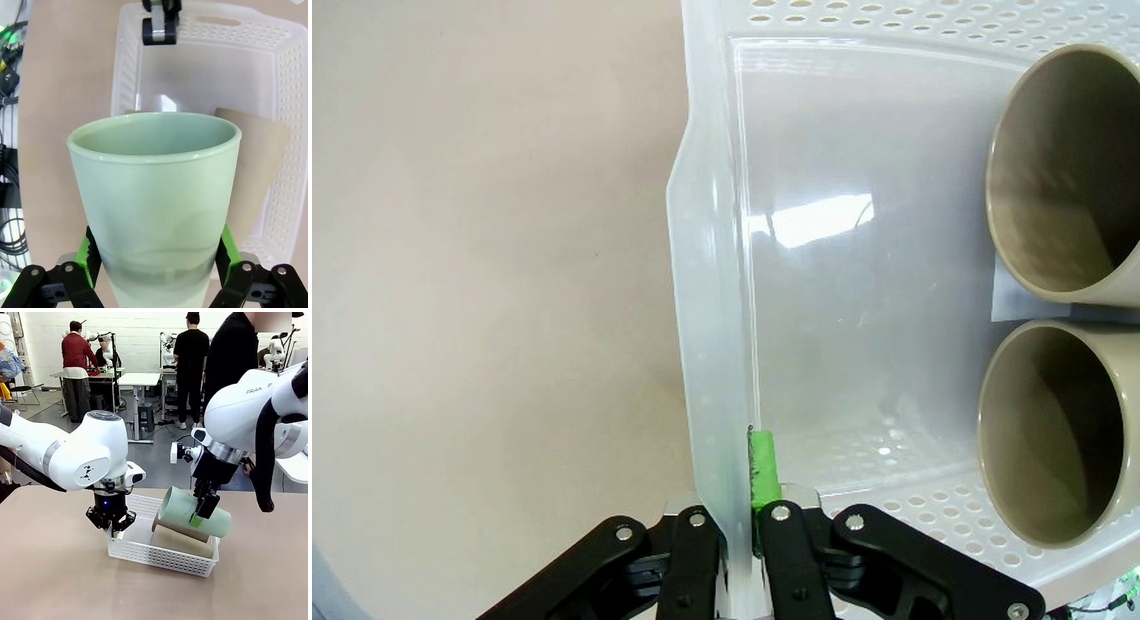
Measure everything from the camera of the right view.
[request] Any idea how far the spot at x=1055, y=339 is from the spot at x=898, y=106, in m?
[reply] Approx. 0.111 m
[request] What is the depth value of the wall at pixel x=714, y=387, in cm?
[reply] Approx. 10.0 cm
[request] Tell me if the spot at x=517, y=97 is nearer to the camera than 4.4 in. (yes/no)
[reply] No
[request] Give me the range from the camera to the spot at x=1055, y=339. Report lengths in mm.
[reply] Approx. 156 mm
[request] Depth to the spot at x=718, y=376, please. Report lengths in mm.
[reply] Approx. 100 mm
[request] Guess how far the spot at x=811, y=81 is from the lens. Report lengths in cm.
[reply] Approx. 15.4 cm
